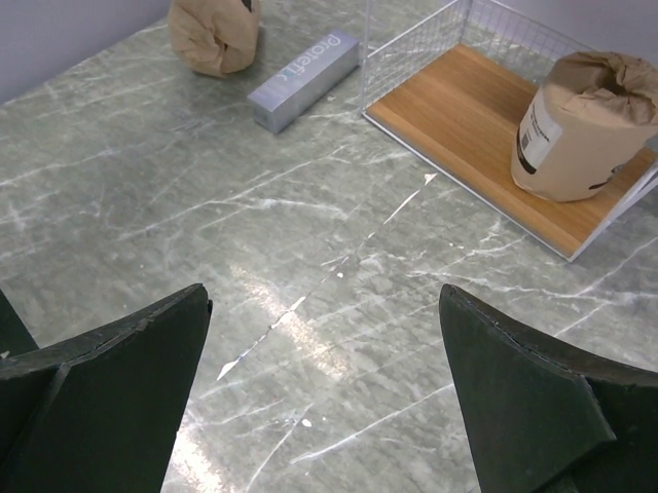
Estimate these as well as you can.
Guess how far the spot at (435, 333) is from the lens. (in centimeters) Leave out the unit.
38.1
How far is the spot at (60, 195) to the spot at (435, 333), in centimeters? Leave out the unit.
45.0
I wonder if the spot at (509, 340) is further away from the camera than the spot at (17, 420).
yes
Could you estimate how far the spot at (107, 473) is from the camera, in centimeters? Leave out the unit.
8.6
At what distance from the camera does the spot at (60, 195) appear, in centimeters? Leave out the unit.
47.0
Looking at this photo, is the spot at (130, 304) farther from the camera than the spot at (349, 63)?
no
